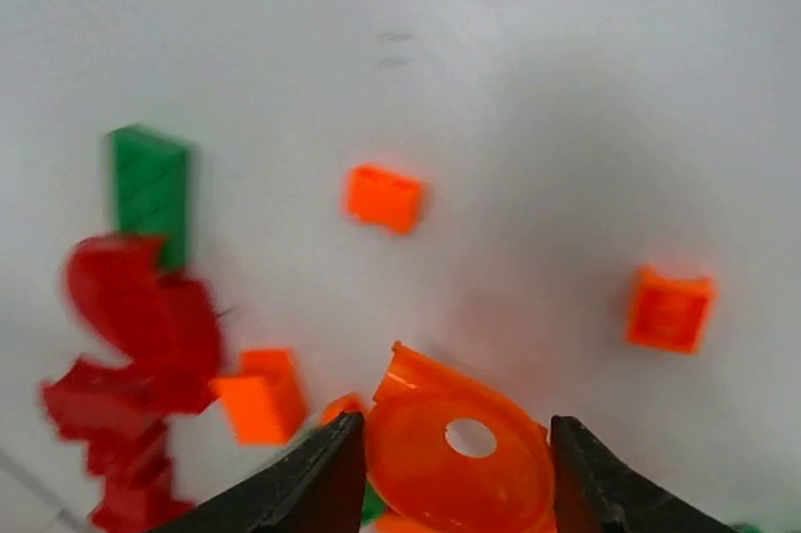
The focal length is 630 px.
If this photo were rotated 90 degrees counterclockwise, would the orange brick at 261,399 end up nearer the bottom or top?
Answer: bottom
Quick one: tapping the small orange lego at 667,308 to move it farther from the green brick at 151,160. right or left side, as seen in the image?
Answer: left
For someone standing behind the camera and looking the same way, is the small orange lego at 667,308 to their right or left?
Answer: right
